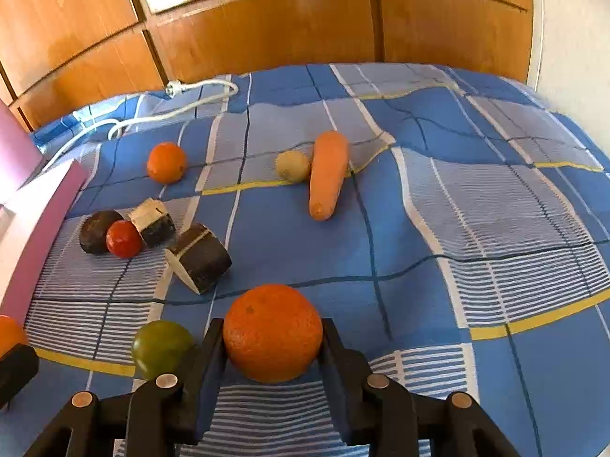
If someone wrongly assumed the carrot and the green fruit near (161,343) were equally far from the camera, would they overestimate or underestimate how big the carrot is compared with the green fruit near (161,343)? Return JSON. -> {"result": "underestimate"}
Would a rightward swipe starting at the tomato near (125,242), as seen by the camera, head toward the carrot? Return JSON. -> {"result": "yes"}
Which of the carrot or the green fruit near (161,343) would a ball rolled straight from the camera at constant speed hit first, if aimed at each in turn? Return JSON. -> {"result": "the green fruit"}
Does the green fruit near (161,343) come before or after the image centre in a left-to-right scan? Return JSON. -> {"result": "before"}
Sweeping your eyes across this photo in one direction, from which side, left or right, should you start so that the green fruit near (161,343) is seen before the bigger orange near (273,326)? Return JSON. -> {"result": "left"}
If the camera turned toward the blue checked cloth near (482,257) and badly overshot, from which edge of the view would the blue checked cloth near (482,257) leave, right or left? Return JSON. -> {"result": "left"}
